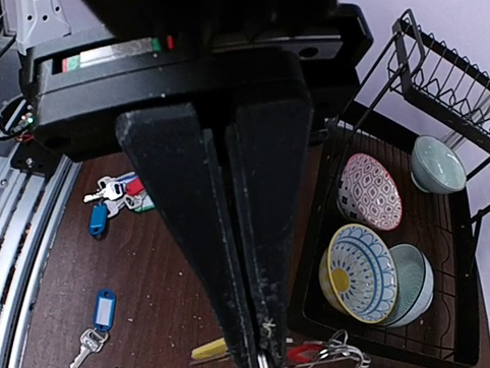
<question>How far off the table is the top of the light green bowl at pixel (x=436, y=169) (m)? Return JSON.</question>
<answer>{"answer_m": 0.080}</answer>
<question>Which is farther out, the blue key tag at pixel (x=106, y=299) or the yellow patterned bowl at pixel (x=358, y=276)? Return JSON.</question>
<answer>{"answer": "yellow patterned bowl"}</answer>
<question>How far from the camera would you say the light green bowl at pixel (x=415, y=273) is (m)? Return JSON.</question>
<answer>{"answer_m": 0.406}</answer>
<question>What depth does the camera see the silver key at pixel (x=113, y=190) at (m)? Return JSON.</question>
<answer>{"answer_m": 0.417}</answer>
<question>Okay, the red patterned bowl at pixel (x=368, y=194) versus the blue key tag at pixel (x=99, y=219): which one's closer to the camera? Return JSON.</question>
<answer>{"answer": "blue key tag"}</answer>
